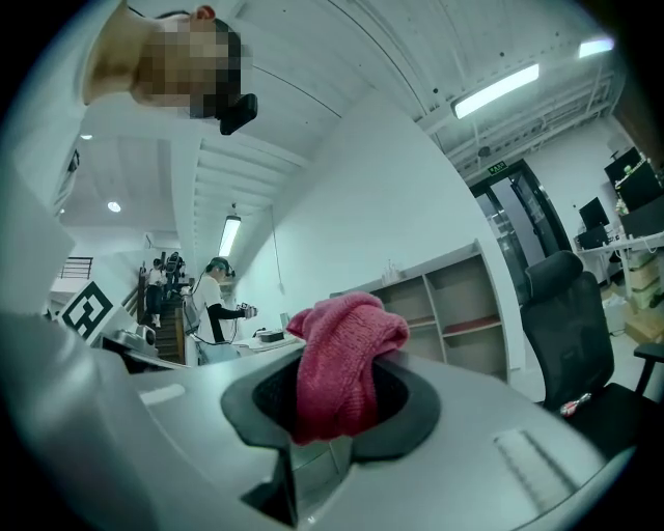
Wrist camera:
1. delta depth pixel x=295, y=184 vs pixel x=364, y=267? Use mm. Return JSON.
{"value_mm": 745}
2. How far from the camera would you say pixel x=332, y=225 is? Use mm. Return JSON.
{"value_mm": 1258}
3. Is pixel x=359, y=135 more in the foreground than pixel x=425, y=267? Return JSON.
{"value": false}
4. Give the depth of pixel x=357, y=229 relative to the camera. Use mm. Return JSON.
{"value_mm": 1073}
5. What distance is pixel x=314, y=246 from the camera at? Use mm. Return JSON.
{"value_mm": 1420}
